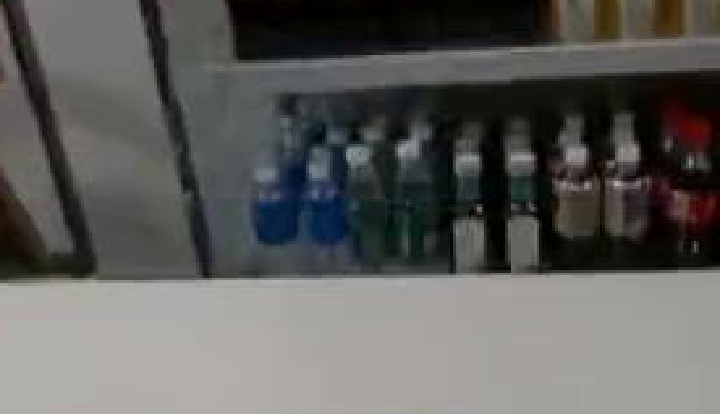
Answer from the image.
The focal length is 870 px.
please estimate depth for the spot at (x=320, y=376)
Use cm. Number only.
38.2

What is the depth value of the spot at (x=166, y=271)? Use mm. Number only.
2115

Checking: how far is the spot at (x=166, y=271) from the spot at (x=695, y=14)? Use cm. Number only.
141.7

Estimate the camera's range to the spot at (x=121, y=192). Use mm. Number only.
2052

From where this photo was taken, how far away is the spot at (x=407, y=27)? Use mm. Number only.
1185

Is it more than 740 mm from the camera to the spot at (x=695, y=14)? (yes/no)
yes

